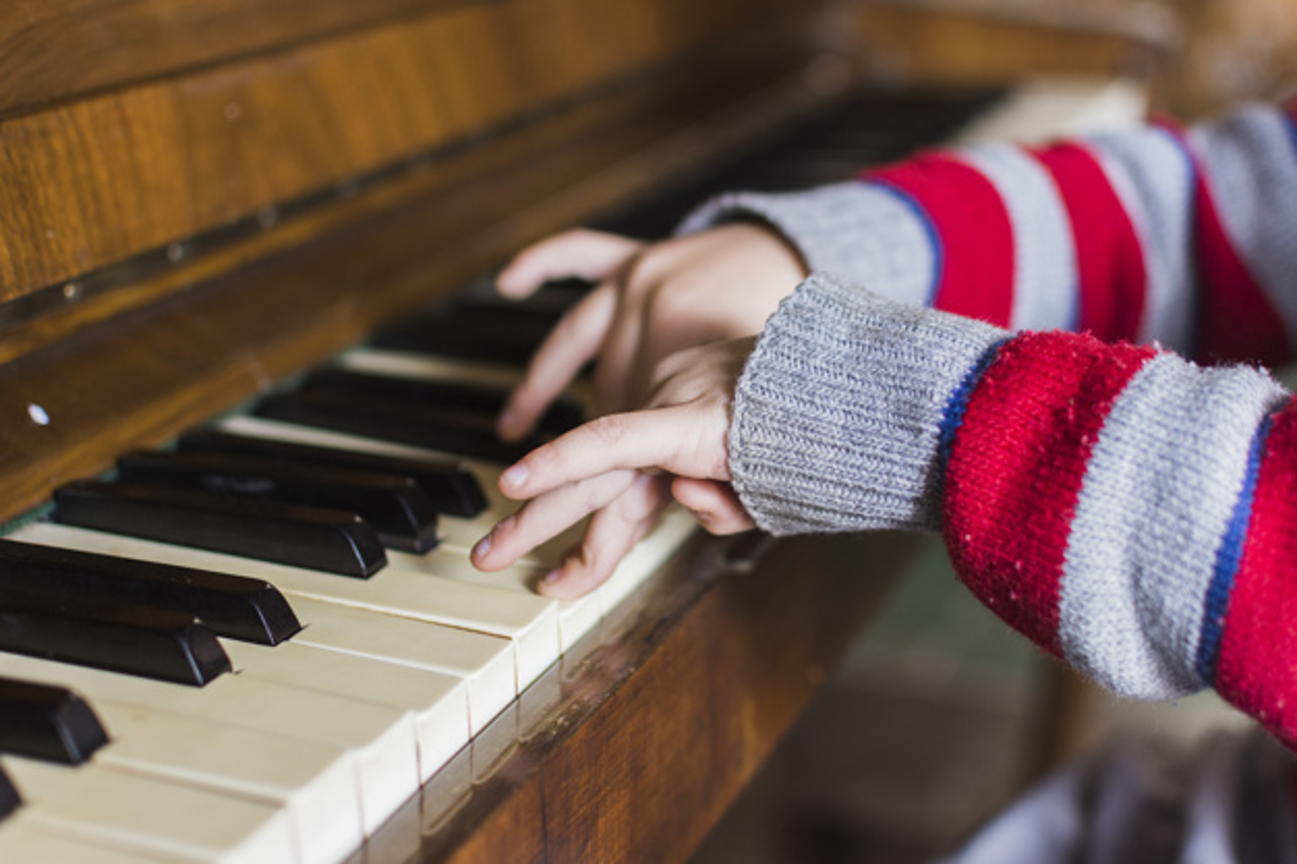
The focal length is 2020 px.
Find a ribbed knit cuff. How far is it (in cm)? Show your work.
Position in the image: (848, 411)
Edges: (769, 529), (916, 309)
Span in the image = sqrt((916 - 769)^2 + (529 - 309)^2) = 265 px
True span: about 6.1 cm
Distance from the camera = focal length * true span / span in the image = 2020 * 6.1 / 265 = 46.5 cm
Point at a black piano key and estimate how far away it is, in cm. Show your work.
Position in the image: (224, 527)
Edges: (54, 498), (386, 556)
Span in the image = sqrt((386 - 54)^2 + (556 - 498)^2) = 337 px
True span: about 7.9 cm
Distance from the camera = focal length * true span / span in the image = 2020 * 7.9 / 337 = 47.4 cm
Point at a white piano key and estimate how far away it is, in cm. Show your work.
Position in the image: (353, 591)
Edges: (21, 529), (556, 632)
Span in the image = sqrt((556 - 21)^2 + (632 - 529)^2) = 545 px
True span: about 12.2 cm
Distance from the camera = focal length * true span / span in the image = 2020 * 12.2 / 545 = 45.2 cm
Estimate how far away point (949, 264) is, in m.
0.599
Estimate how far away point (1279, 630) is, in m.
0.433
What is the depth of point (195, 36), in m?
0.570
